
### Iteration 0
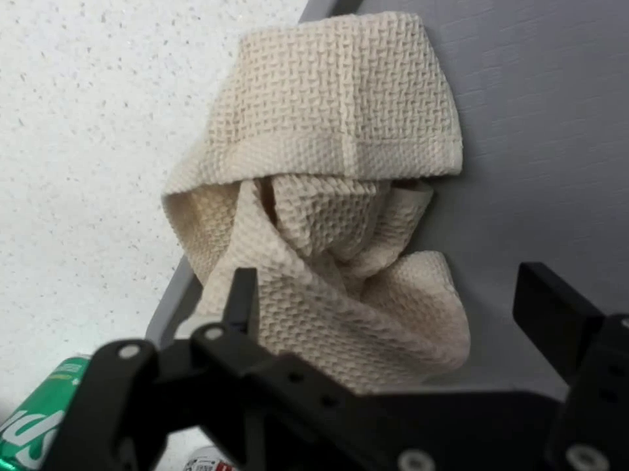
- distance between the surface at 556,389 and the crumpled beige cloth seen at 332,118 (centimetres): 22.0
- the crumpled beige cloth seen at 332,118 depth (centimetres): 20.0
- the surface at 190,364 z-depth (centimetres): 11.0
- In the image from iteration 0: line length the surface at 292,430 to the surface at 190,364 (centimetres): 3.6

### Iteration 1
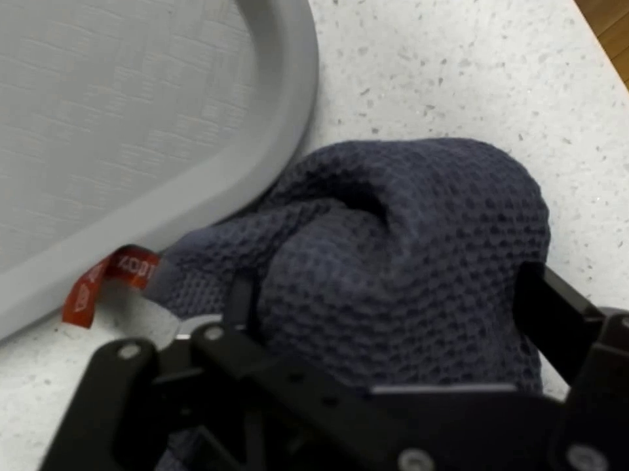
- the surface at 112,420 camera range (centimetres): 8.4
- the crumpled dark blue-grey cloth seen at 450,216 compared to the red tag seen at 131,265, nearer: crumpled dark blue-grey cloth

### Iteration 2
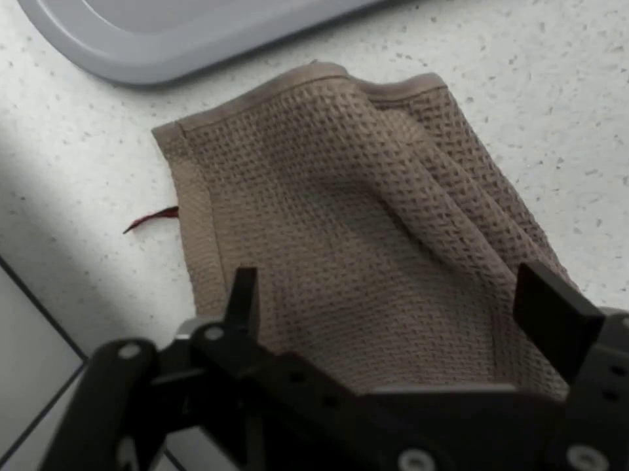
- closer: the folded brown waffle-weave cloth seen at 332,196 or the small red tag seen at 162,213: folded brown waffle-weave cloth
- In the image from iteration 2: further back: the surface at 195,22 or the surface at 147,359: surface at 195,22

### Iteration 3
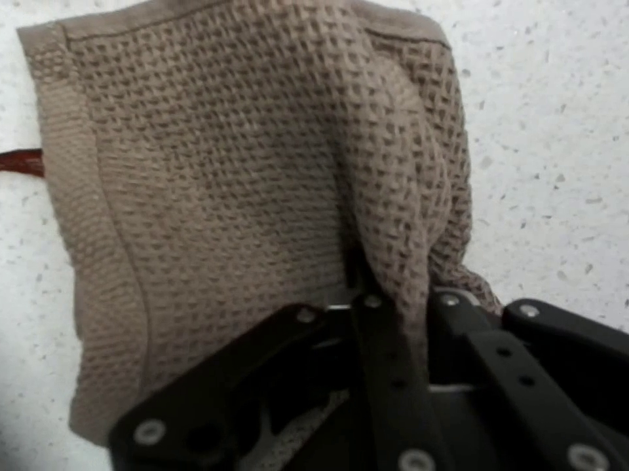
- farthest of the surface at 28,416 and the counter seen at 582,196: surface at 28,416
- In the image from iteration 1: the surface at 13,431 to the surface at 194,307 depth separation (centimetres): 3.4
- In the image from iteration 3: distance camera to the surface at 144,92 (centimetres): 15.0

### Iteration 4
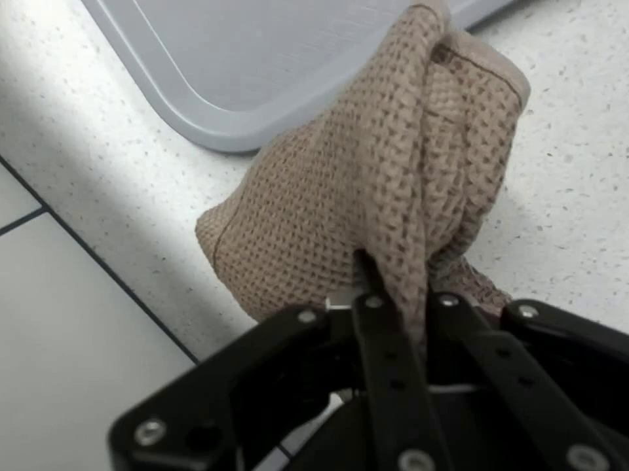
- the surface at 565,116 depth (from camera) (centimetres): 23.7

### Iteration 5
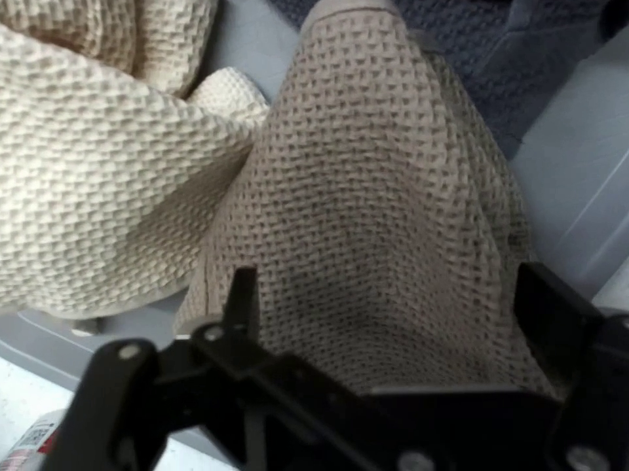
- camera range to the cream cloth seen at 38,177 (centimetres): 15.2
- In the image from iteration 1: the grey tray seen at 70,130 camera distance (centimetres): 16.9
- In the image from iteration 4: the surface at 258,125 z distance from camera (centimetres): 26.7
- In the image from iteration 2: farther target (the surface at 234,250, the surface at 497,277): surface at 234,250
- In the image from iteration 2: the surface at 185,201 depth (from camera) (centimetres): 24.1
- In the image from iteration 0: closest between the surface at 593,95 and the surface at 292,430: surface at 292,430
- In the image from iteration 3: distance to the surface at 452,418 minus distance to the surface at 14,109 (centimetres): -8.3
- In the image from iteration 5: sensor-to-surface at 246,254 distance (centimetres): 16.8
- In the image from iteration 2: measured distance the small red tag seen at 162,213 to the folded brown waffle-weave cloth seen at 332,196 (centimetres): 10.5
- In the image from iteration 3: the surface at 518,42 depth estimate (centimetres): 15.2
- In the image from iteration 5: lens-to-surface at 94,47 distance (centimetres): 16.9
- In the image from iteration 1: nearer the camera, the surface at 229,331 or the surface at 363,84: surface at 229,331
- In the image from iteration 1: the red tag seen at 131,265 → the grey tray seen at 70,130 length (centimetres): 5.4
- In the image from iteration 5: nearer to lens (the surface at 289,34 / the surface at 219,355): surface at 219,355
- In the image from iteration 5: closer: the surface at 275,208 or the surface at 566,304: surface at 566,304
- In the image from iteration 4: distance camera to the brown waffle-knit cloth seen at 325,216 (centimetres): 15.8
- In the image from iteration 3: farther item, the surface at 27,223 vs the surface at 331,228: surface at 27,223
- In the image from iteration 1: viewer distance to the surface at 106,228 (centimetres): 17.6
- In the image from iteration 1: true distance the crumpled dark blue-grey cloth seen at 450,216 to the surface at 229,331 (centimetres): 7.0
